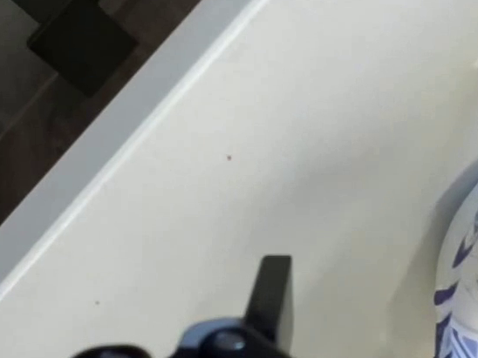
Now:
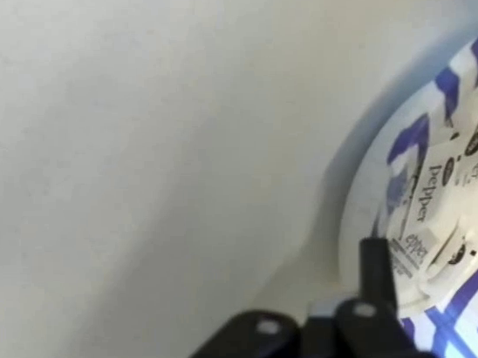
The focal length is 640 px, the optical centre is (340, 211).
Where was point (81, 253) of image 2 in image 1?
[280, 232]
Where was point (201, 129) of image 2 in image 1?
[367, 161]
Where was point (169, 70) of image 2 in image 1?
[353, 120]
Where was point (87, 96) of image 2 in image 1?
[303, 130]
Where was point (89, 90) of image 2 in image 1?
[304, 126]
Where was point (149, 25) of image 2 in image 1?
[346, 90]
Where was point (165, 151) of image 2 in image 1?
[342, 173]
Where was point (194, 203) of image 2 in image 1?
[354, 212]
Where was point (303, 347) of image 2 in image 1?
on the gripper
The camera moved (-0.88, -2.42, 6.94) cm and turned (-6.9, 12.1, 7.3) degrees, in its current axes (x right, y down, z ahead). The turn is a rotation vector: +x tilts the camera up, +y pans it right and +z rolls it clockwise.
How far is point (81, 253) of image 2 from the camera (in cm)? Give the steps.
In image 1: (280, 232)
Lens distortion: small
Without the rotation = (280, 232) rotated by (6.9, -12.1, -7.3) degrees = (137, 171)
Shift in y = 171 − 253 = -82 px
Pixels from centre = 171 − 211 = -40 px
Depth = (focal length × move down − pixels from centre × move ahead) / shift = (640 × (-2.42) − (-40) × 6.94) / (-82) = (-1548.8 − (-277.6)) / (-82) = -1271.2 / (-82) = 15.5 cm
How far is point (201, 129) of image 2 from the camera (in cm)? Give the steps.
In image 1: (367, 161)
Lens distortion: small
Without the rotation = (367, 161) rotated by (6.9, -12.1, -7.3) degrees = (218, 87)
Shift in y = 87 − 129 = -42 px
Pixels from centre = 87 − 211 = -124 px
Depth = (focal length × move down − pixels from centre × move ahead) / shift = (640 × (-2.42) − (-124) × 6.94) / (-42) = (-1548.8 − (-860.56)) / (-42) = -688.24 / (-42) = 16.4 cm
